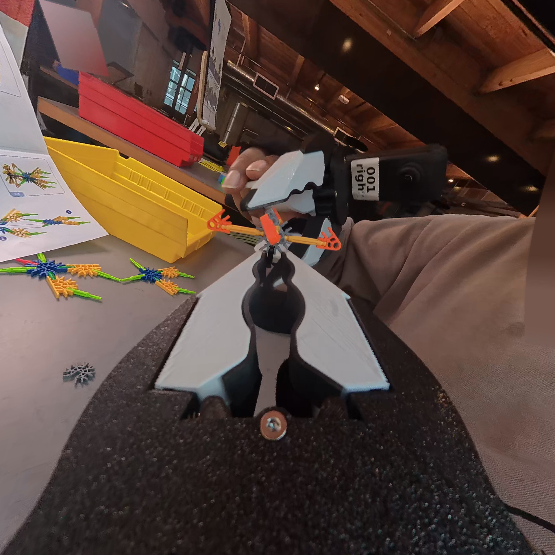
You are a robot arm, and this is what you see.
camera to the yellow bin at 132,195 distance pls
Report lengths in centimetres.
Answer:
Roughly 39.2 centimetres.
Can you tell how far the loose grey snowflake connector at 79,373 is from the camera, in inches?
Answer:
Looks like 8.6 inches.
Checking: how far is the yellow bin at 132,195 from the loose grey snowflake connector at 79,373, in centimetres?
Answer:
Approximately 29.3 centimetres.
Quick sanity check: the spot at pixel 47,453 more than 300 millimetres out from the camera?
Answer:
No
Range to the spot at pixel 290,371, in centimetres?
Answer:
7.9 centimetres from the camera.
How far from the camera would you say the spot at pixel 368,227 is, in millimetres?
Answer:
It's 404 millimetres away.
